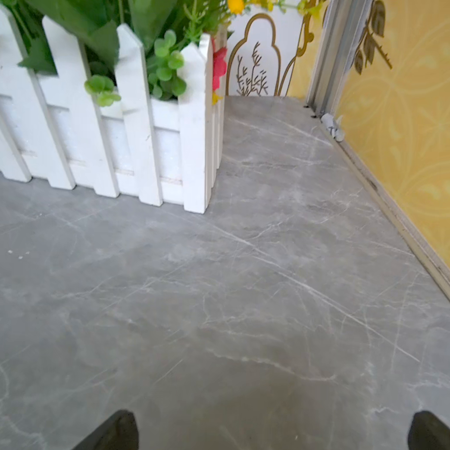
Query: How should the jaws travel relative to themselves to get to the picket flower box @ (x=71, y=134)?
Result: 15 centimeters left, 7 centimeters up and 17 centimeters forward
